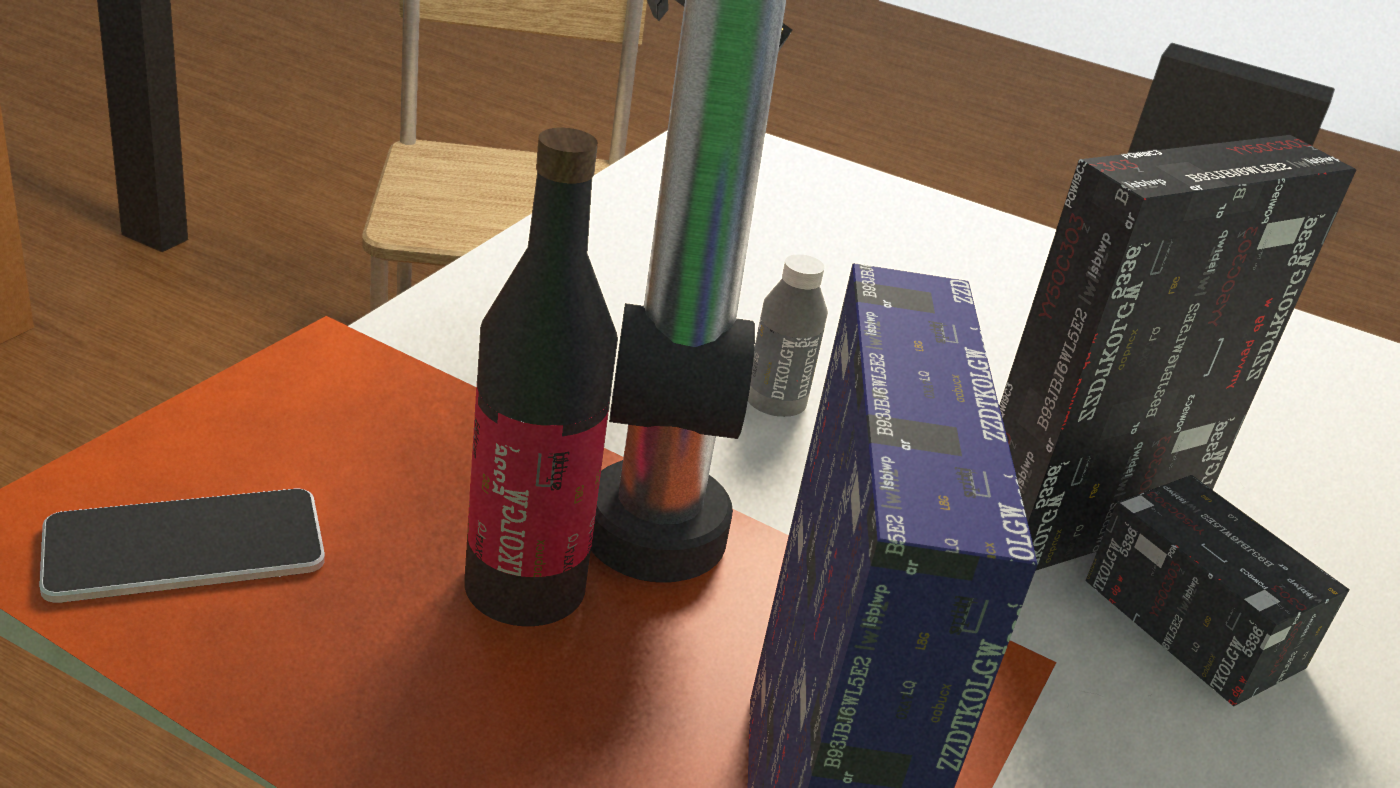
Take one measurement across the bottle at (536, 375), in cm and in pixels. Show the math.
Physical span ≈ 7.4 cm
Edges: (477, 371), (611, 382)
Span in pixels = √((611 - 477)² + (382 - 371)²) = 134 px
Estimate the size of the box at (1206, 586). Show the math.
Physical span ≈ 15.2 cm
Edges: (1111, 516), (1309, 661)
Span in pixels = √((1309 - 1111)² + (661 - 516)²) = 245 px
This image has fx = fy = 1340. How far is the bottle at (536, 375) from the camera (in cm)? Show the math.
Distance from the camera = focal length × physical span / span in pixels = 1340 × 7.4 / 134 = 74.0 cm
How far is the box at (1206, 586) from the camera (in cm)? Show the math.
Distance from the camera = focal length × physical span / span in pixels = 1340 × 15.2 / 245 = 83.1 cm
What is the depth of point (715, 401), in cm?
79.4
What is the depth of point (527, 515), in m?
0.765
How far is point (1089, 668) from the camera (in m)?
0.854
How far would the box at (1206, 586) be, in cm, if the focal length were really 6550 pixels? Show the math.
Distance from the camera = focal length × physical span / span in pixels = 6550 × 15.2 / 245 = 406.4 cm
